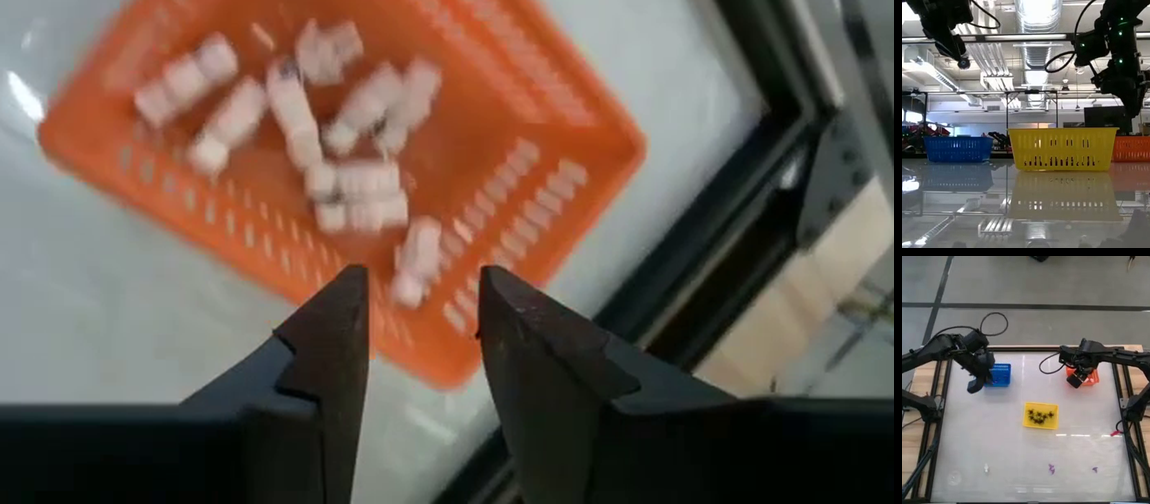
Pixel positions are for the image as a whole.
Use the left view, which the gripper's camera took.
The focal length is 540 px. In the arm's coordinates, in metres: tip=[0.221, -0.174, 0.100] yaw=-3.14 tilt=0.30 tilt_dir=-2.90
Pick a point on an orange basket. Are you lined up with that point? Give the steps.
Orange basket: pixel (355, 126)
Spot straight below the gripper: (338, 182)
Gap right in the picture ≈ 0.006 m
Gap up in the picture ≈ 0.021 m
Picture right, in the arm's axes = (cos(yaw), sin(yaw)) = (cos(-3.14), sin(-3.14)) = (-1.000, -0.002)
Picture up, in the arm's axes = (-sin(yaw), cos(yaw)) = (0.002, -1.000)
Move = gap right * picture right + gap up * picture up = 0.006 * (-1.000, -0.002) + 0.021 * (0.002, -1.000) = (-0.006, -0.021) m
New position = tip + move = (0.221, -0.174) + (-0.006, -0.021) = (0.215, -0.195) m
Length of the move = sqrt((-0.006)^2 + (-0.021)^2) = 0.022 m
Lined up (within 0.02 m)? 0.022 >= 0.02, so no
